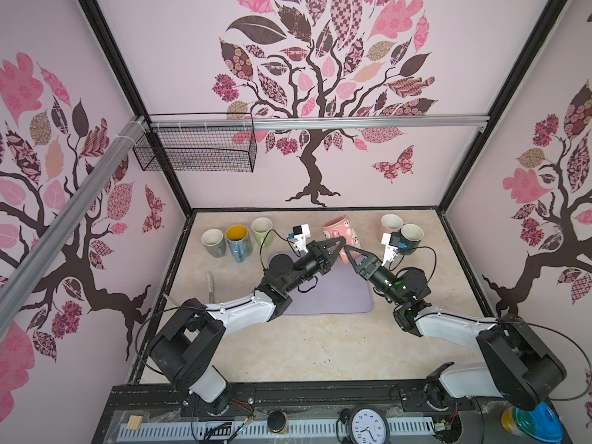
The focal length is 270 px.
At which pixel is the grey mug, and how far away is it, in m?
(213, 239), 1.028 m
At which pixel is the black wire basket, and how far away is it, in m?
(204, 143), 0.969 m
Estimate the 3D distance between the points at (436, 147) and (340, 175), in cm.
39.2
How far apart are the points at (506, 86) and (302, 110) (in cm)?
65.0
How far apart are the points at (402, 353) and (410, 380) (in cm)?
7.7
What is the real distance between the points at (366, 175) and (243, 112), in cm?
56.1
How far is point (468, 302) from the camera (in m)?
0.956
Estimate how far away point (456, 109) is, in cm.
93.7
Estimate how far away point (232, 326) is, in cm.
52.3
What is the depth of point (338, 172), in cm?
115.1
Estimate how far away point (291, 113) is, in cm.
93.8
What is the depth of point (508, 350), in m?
0.448
